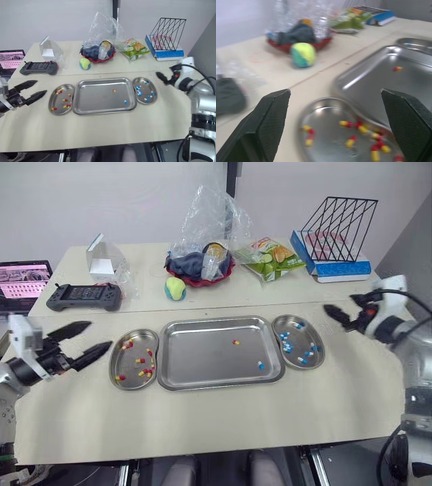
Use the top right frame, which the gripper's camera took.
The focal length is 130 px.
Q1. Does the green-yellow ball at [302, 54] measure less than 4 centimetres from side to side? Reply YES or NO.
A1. NO.

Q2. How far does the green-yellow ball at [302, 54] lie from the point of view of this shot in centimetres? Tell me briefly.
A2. Estimated at 34.5 centimetres.

